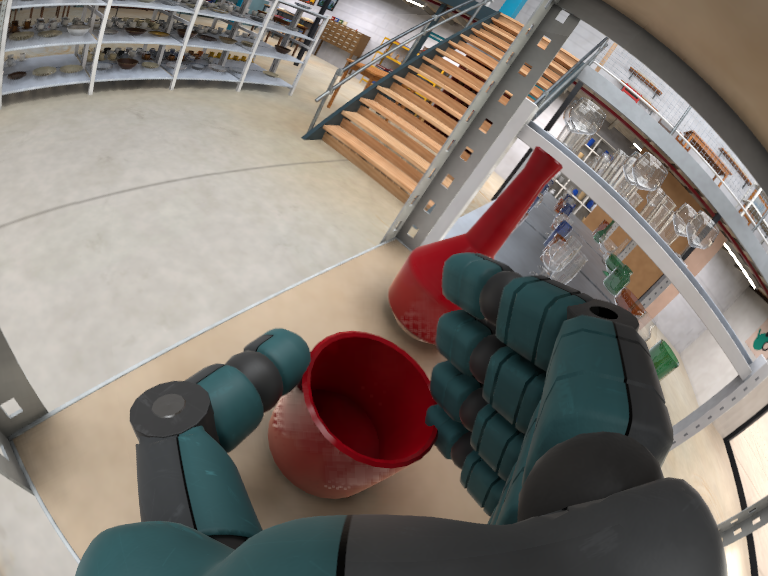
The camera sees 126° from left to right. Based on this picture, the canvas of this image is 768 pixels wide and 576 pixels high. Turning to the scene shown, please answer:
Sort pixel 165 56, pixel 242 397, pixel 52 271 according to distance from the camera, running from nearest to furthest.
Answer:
pixel 242 397 → pixel 52 271 → pixel 165 56

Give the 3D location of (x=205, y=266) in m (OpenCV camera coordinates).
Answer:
(-0.864, -0.104, 1.537)

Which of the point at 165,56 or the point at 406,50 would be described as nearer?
the point at 165,56

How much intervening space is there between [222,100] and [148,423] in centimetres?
393.0

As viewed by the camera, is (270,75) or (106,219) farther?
(270,75)

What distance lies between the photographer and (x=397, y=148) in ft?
10.389

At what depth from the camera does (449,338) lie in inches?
6.04

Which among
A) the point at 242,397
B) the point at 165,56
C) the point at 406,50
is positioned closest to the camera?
the point at 242,397

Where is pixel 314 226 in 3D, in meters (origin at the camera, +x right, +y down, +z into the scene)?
(-0.454, -0.402, 2.227)

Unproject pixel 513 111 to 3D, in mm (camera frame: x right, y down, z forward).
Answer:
(139, -190, 325)

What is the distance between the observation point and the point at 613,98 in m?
3.621

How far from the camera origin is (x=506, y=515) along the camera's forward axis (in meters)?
0.066

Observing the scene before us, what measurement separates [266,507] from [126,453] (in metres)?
0.085

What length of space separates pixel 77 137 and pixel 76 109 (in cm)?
55.7

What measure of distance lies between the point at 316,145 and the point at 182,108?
138.8 centimetres

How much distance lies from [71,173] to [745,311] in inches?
394.70

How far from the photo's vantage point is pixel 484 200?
15.930ft

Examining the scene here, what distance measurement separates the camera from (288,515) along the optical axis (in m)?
0.164

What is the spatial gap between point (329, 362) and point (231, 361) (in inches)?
3.02

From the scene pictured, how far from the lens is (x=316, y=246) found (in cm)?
208.8

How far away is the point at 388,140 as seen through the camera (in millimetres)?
3224

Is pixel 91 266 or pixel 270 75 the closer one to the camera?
pixel 91 266

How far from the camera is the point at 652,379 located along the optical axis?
5.7cm
